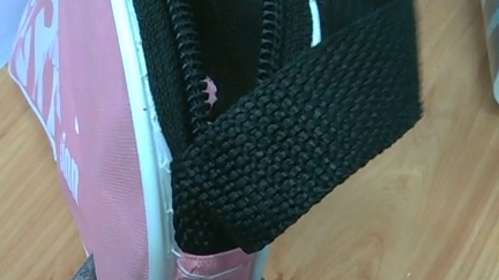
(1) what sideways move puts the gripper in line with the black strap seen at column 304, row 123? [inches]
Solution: Right: 0.8 inches.
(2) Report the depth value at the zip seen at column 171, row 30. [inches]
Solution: 3.3 inches.
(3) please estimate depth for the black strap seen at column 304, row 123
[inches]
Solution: 2.8 inches.
